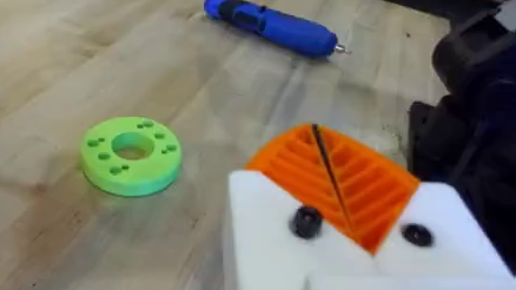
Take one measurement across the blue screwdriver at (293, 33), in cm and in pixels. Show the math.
Physical size ~ 22.7 cm
Edges: (205, 0), (345, 52)
Size in the image = sqrt((345 - 205)**2 + (52 - 0)**2) = 149 px
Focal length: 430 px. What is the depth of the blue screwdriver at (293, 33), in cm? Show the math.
Distance from the camera = focal length * physical size / size in the image = 430 * 22.7 / 149 = 65.5 cm
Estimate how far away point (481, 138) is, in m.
0.41
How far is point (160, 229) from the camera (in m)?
0.34
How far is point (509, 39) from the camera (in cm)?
36.4
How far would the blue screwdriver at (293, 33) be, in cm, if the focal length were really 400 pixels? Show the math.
Distance from the camera = focal length * physical size / size in the image = 400 * 22.7 / 149 = 60.9 cm
